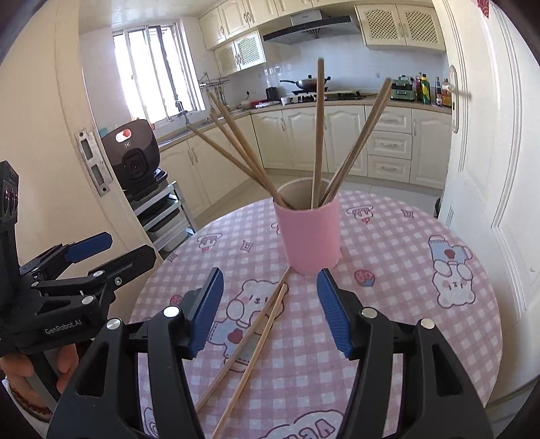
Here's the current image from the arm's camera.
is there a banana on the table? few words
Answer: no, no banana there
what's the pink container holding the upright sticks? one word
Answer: cup
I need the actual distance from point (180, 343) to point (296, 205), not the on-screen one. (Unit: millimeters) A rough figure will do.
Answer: 243
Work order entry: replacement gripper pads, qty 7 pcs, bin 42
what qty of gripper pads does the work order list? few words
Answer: 7 pcs
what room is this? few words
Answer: a home kitchen
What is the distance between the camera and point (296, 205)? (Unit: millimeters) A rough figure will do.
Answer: 287
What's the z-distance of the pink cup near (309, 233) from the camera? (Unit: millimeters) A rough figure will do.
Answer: 235
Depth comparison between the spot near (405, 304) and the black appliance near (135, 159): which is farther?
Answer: black appliance
